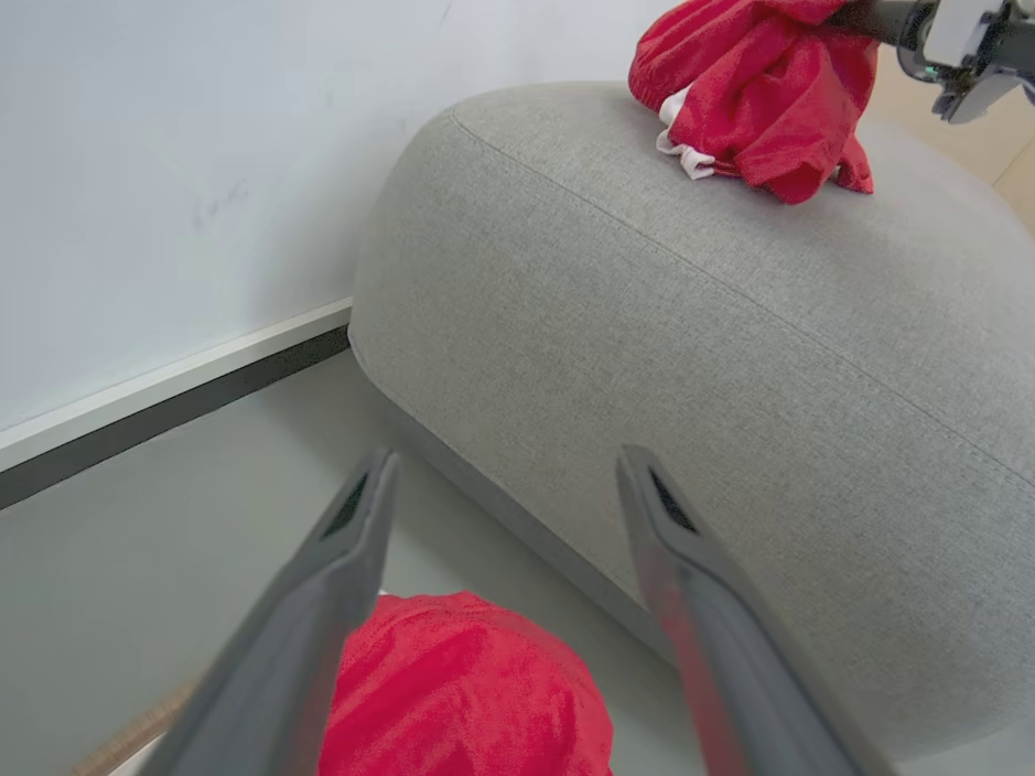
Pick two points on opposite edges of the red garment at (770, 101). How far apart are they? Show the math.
Real size ≈ 14.0 cm
Endpoints: (640, 101), (866, 101)
Apparent size = 866 − 640 = 226 px
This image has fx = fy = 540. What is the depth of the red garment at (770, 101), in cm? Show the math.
Distance from the camera = focal length × real size / apparent size = 540 × 14.0 / 226 = 33.5 cm
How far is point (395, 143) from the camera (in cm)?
53.0
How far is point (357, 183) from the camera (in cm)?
52.5
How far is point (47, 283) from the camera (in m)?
0.353
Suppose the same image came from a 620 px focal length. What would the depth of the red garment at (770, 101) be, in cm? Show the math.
Distance from the camera = focal length × real size / apparent size = 620 × 14.0 / 226 = 38.4 cm
